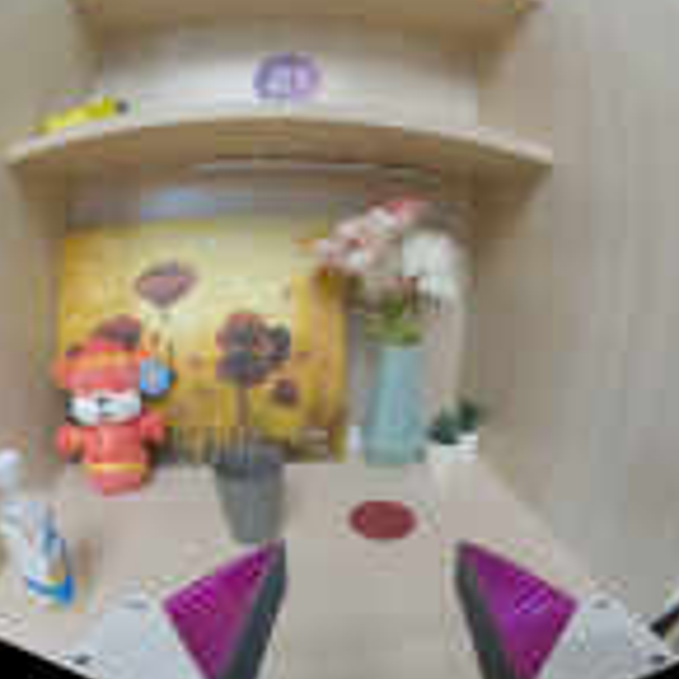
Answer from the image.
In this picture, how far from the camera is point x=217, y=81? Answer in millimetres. ~603 millimetres.
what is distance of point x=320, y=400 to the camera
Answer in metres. ~0.657 metres.
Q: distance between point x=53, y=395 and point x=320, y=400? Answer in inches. ~18.5 inches.
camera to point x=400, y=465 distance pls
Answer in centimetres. ~64.9 centimetres.
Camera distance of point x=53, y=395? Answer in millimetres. ~567 millimetres.
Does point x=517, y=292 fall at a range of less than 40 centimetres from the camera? No.
